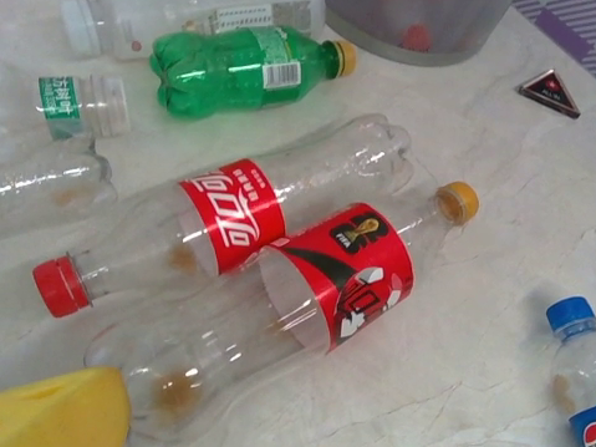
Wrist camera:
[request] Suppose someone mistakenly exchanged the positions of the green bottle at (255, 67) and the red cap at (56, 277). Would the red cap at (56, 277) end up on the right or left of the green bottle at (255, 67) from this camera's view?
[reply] right
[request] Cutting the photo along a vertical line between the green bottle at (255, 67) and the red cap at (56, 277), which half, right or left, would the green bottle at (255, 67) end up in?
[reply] right
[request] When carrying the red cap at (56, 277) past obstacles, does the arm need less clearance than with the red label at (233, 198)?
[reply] yes
